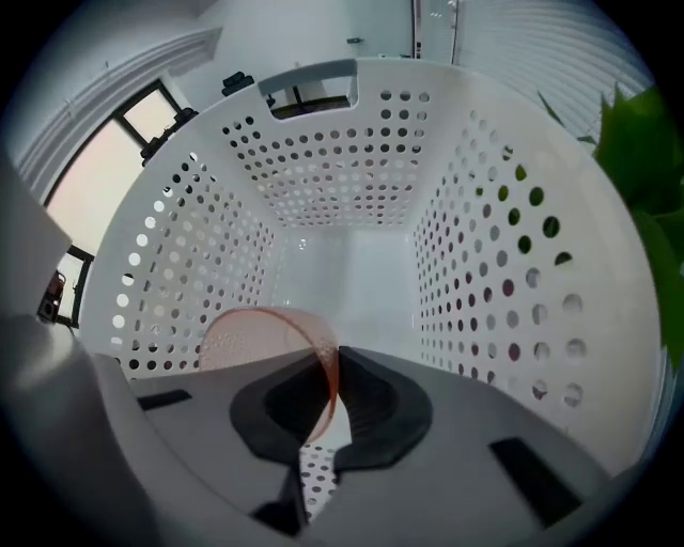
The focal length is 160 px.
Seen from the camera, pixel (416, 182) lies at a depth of 6.2 inches.
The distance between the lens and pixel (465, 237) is 3.9 inches.
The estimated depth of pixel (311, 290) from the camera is 9.6 inches.
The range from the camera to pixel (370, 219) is 9.0 inches.
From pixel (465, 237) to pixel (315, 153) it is 6.1 inches.
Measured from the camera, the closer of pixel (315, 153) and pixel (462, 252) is pixel (462, 252).
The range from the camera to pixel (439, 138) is 4.1 inches.
